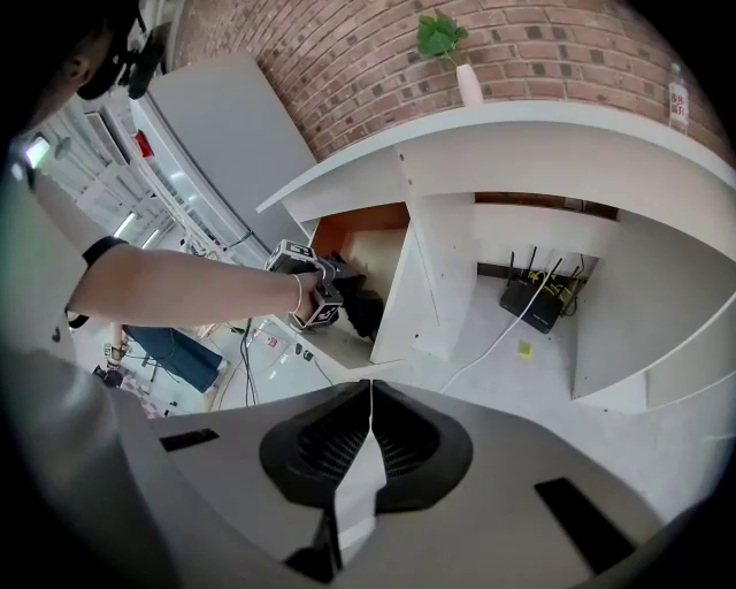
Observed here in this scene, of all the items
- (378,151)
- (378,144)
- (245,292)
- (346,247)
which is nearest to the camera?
(378,144)

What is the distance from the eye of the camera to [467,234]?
0.479m

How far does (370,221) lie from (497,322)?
674 mm

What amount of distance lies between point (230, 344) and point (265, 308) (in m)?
1.916

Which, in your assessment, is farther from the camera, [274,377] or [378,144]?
[274,377]

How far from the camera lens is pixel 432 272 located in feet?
0.981

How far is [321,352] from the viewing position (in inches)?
9.22

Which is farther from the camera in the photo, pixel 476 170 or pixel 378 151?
pixel 378 151

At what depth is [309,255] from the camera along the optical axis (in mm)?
298

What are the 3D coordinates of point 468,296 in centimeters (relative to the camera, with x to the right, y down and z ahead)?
(41.9, 0.0, 68.6)

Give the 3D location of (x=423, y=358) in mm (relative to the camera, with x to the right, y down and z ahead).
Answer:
(229, 269, 710)

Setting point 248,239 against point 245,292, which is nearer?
point 245,292

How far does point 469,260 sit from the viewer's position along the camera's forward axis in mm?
576

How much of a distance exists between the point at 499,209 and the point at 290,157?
2.939 ft

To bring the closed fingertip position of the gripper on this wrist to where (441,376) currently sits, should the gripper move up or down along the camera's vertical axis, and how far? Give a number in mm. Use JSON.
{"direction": "down", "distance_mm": 271}

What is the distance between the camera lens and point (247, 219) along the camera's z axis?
1.863 feet

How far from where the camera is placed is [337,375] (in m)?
0.827

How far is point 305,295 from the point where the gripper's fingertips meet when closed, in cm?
20.1

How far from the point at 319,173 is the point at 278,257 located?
0.157 m

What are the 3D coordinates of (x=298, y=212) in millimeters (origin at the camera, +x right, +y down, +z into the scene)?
(-169, -196, 364)

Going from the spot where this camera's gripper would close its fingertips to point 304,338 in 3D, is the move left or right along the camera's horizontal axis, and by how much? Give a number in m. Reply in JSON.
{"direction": "left", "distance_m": 0.102}

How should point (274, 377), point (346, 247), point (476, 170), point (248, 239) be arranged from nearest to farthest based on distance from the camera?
point (476, 170) < point (346, 247) < point (248, 239) < point (274, 377)

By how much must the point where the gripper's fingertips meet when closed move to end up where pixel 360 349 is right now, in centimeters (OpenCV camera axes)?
(-1.2, 4.2, 19.7)

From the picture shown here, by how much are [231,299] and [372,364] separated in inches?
8.21

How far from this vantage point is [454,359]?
65.0cm

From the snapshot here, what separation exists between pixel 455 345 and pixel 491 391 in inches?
9.14

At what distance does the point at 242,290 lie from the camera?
0.196 meters
